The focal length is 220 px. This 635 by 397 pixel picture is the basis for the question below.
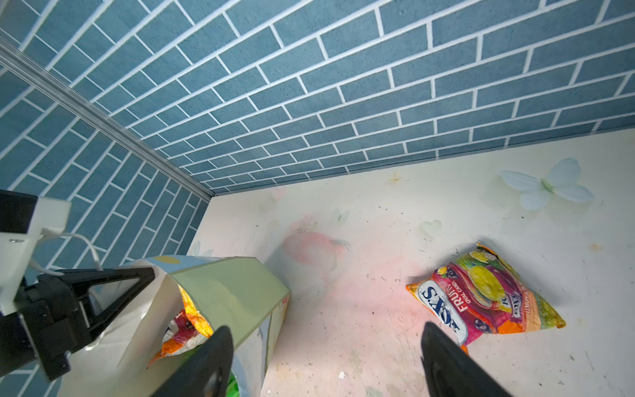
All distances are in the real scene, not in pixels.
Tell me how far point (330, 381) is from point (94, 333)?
1.068ft

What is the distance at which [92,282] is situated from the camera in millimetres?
220

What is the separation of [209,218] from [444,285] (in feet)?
2.356

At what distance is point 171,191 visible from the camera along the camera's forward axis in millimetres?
752

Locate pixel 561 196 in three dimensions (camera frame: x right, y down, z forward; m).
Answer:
(0.385, -0.019, 0.361)

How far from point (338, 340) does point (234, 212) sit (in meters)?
0.489

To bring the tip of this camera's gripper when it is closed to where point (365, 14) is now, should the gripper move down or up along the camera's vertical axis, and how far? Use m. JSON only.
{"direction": "up", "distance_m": 0.305}

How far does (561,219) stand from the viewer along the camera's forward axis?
34.6 cm

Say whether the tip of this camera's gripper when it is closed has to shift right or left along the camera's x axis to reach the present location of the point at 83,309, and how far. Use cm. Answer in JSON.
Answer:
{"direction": "left", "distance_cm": 22.3}

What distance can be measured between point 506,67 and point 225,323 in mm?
514

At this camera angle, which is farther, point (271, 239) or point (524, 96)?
point (271, 239)

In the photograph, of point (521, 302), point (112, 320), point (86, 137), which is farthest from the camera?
point (86, 137)

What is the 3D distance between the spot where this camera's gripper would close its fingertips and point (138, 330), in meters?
0.300

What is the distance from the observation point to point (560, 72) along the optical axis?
33.1 cm

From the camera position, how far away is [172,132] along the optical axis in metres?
0.605

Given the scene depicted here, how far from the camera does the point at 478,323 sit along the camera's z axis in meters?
0.280

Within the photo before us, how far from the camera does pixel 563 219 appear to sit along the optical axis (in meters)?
0.345

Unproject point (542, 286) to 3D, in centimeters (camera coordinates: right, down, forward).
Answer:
(31.3, 10.4, 31.8)

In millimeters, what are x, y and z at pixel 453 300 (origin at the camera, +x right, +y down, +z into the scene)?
(180, 119, 309)

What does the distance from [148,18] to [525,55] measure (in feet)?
1.932

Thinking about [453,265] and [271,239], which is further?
[271,239]

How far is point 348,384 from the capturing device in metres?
0.363

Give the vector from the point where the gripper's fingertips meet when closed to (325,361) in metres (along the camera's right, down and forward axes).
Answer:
(0.005, 0.202, 0.300)

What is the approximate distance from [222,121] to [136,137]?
0.324m

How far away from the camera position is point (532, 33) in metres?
0.300

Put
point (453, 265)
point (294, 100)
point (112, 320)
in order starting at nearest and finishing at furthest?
point (112, 320) < point (453, 265) < point (294, 100)

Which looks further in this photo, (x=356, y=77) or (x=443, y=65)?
(x=356, y=77)
